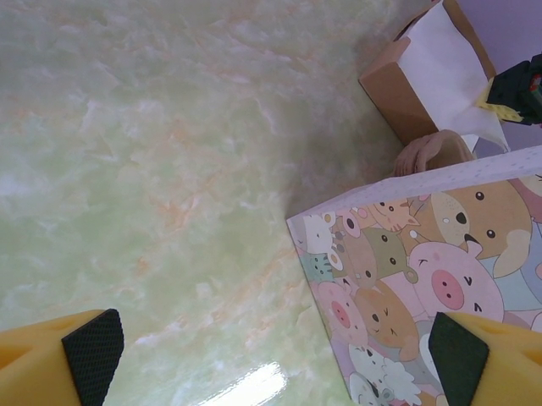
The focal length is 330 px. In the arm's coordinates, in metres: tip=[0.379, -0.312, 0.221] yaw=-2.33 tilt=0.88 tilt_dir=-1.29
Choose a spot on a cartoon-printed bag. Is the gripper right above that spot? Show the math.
Cartoon-printed bag: pixel (398, 251)
Where the gripper would land: (143, 286)
Error right in the picture ≈ 0.148 m
Error up in the picture ≈ 0.027 m
Picture right, in the arm's axes = (cos(yaw), sin(yaw)) = (cos(-2.33), sin(-2.33)) = (-0.688, -0.725)
Picture up, in the arm's axes = (-sin(yaw), cos(yaw)) = (0.725, -0.688)
Move = error right × picture right + error up × picture up = 0.148 × (-0.688, -0.725) + 0.027 × (0.725, -0.688) = (-0.082, -0.126) m
New position = tip + move = (0.379, -0.312) + (-0.082, -0.126) = (0.297, -0.438) m
Distance to move = √((-0.082)² + (-0.126)²) = 0.150 m
Lined up (within 0.02 m)? 0.150 ≥ 0.02, so no
